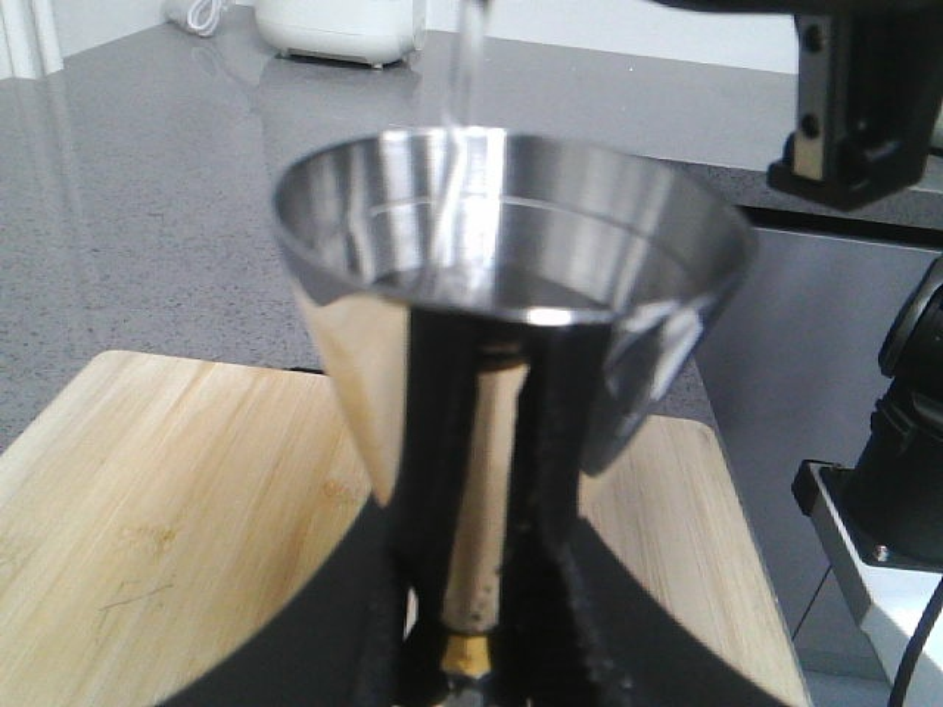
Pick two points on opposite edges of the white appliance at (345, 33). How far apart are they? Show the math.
Actual size ≈ 21.2 cm
Edges: (261, 33), (423, 33)
Size in pixels = 423 - 261 = 162 px
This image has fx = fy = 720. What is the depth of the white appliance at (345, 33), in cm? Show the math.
Depth = focal length × actual size / size in pixels = 720 × 21.2 / 162 = 94.2 cm
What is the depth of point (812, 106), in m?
0.129
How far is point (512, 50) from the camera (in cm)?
117.0
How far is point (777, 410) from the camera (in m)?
0.898
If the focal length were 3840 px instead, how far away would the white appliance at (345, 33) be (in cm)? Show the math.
Depth = focal length × actual size / size in pixels = 3840 × 21.2 / 162 = 502.5 cm
